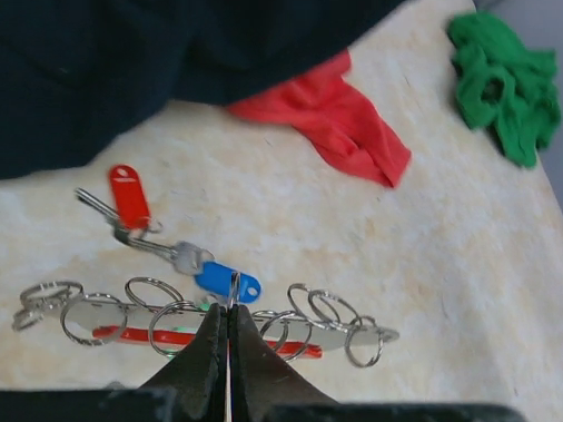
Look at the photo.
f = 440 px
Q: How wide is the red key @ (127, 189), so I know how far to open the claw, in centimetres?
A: Around 2.2 centimetres, I'd say.
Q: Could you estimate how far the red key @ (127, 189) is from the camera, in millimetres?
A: Roughly 294 millimetres from the viewpoint.
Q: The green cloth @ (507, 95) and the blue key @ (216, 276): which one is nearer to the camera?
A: The blue key is the nearer one.
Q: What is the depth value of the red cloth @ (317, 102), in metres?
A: I'd estimate 0.377 metres.
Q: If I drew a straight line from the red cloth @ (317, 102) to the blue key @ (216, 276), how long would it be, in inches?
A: Straight line: 7.3 inches.
